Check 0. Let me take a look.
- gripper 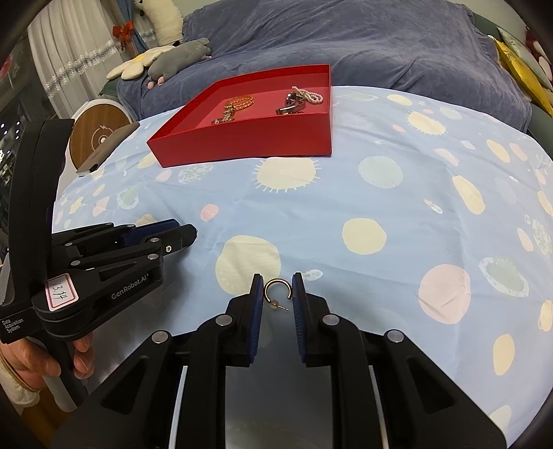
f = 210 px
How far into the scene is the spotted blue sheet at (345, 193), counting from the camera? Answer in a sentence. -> I'd estimate 17.8 cm.
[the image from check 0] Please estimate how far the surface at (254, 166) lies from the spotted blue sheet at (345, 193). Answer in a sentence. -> The distance is about 10.4 cm.
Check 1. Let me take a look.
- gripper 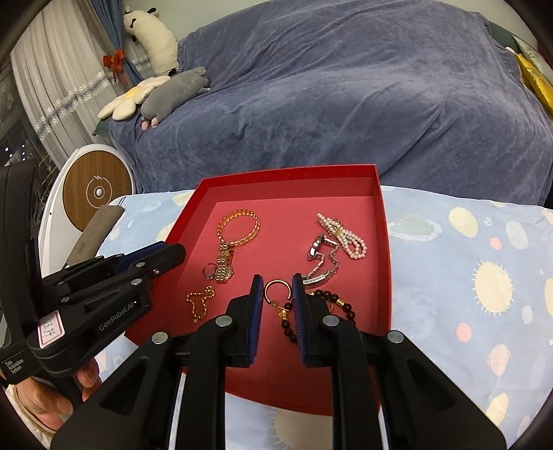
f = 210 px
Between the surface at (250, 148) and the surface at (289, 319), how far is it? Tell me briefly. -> Somewhere around 66.8 cm.
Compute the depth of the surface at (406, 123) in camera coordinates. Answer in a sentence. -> The surface at (406, 123) sits about 49.3 cm away.
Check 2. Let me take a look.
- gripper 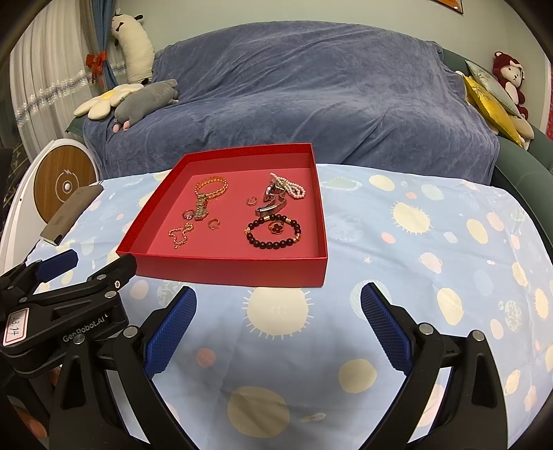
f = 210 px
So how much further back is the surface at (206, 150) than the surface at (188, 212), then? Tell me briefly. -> Something like 50.0 cm.
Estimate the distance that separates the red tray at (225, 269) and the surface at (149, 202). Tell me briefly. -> roughly 17.1 cm
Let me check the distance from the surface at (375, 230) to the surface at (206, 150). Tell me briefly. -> About 76.6 cm, straight-line.
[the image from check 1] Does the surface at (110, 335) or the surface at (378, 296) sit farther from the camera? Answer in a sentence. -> I think the surface at (378, 296).
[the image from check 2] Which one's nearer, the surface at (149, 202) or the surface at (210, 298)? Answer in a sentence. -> Pretty sure it's the surface at (210, 298).
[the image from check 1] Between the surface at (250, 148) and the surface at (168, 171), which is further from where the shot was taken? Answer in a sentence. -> The surface at (168, 171) lies farther out.
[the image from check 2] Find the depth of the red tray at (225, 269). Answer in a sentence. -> That's 19.5 cm.
